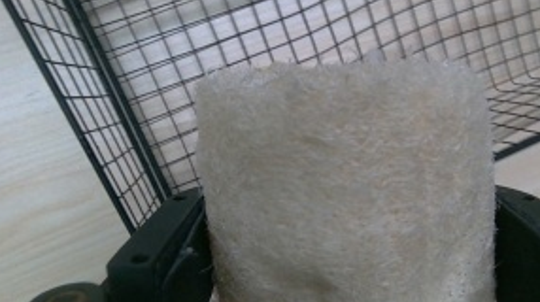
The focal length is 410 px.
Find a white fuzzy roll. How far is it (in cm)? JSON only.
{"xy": [346, 157], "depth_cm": 6.6}
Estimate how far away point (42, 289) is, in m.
0.225
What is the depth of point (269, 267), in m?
0.073
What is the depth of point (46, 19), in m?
0.200
